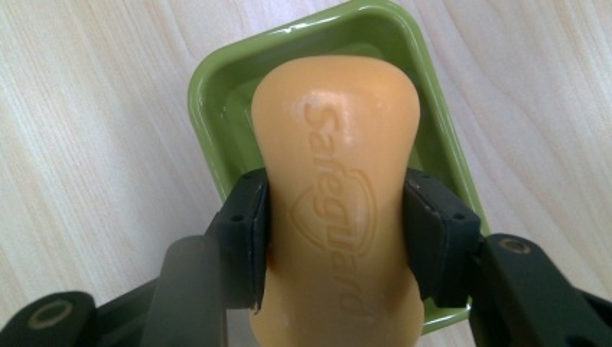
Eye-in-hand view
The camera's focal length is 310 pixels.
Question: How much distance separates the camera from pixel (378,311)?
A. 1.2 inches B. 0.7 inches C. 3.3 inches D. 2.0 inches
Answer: C.

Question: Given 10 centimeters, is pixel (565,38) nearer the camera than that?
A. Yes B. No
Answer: B.

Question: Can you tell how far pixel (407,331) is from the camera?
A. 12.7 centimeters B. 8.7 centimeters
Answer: B.

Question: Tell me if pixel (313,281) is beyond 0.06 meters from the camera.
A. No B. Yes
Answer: B.

